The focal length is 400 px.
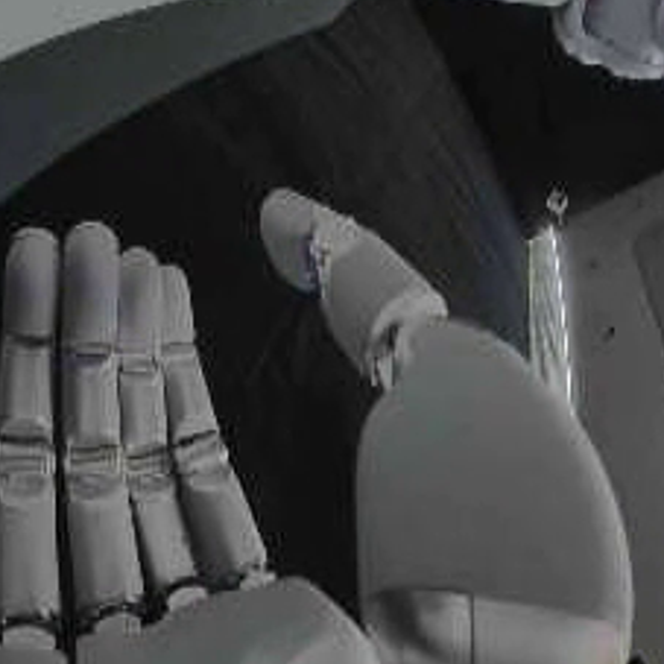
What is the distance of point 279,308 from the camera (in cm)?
87.8

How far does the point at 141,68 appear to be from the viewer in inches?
11.52

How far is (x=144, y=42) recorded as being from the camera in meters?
0.262

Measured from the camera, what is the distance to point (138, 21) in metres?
0.231

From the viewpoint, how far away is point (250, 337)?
0.794 metres

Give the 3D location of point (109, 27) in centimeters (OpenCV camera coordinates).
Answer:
(-14.2, -16.7, 20.6)

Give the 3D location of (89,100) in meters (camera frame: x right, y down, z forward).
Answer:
(-0.188, -0.152, 0.256)

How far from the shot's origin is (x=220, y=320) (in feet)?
2.462

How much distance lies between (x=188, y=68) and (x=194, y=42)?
0.050 meters

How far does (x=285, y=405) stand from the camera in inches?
32.47

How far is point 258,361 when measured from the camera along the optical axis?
799 mm

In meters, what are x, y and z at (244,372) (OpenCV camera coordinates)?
(-0.173, 0.064, 0.764)

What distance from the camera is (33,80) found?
175 millimetres
